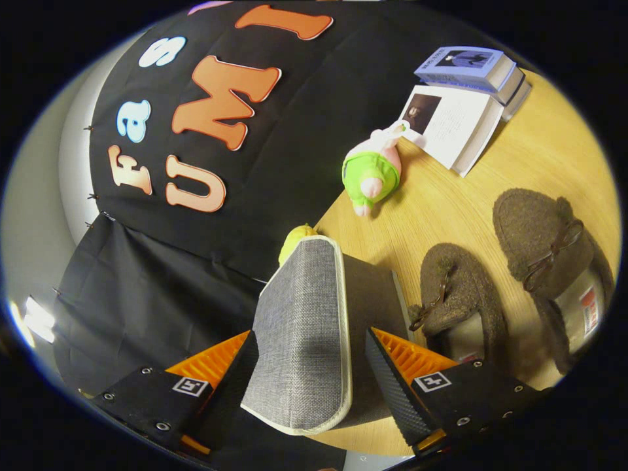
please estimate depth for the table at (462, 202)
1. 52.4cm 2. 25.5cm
2
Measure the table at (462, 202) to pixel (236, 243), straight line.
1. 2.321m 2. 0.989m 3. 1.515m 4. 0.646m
2
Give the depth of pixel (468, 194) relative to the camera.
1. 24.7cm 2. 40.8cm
1
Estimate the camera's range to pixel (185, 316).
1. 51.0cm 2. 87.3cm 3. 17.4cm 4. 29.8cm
2
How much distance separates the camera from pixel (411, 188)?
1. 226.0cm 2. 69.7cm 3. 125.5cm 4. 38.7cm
4
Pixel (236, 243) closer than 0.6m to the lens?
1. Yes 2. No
2
